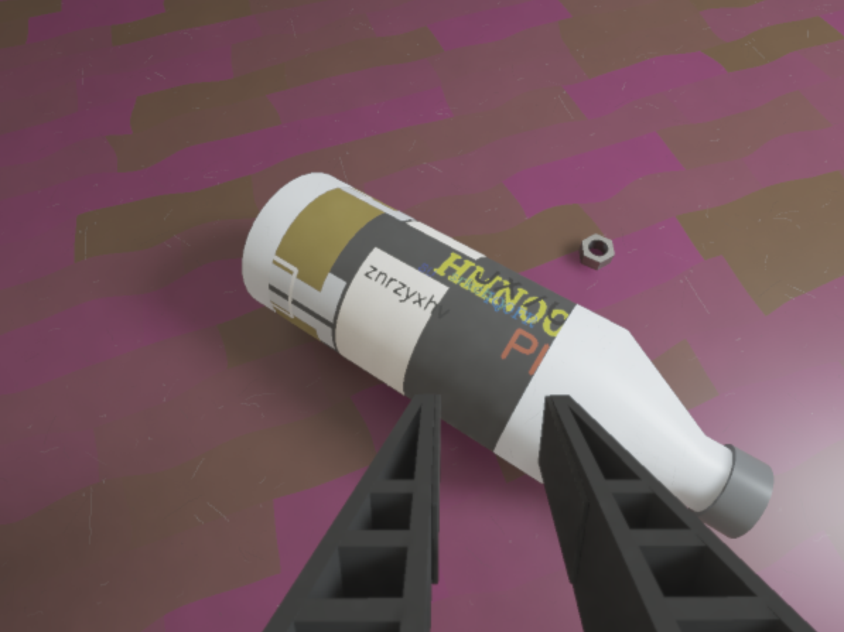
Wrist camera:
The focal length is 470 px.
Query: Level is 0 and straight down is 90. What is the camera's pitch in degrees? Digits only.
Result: 64
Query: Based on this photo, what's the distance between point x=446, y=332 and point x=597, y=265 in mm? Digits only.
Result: 119
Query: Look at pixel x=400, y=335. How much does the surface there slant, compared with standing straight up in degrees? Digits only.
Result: 50
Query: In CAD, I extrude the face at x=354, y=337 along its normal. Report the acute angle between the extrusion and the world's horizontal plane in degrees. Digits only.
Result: 29
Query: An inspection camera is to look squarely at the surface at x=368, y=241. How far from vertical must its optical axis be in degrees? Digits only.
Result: 3
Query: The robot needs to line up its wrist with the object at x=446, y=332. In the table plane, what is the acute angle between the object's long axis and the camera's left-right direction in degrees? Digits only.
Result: 34
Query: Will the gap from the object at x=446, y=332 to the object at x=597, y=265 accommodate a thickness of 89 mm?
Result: no
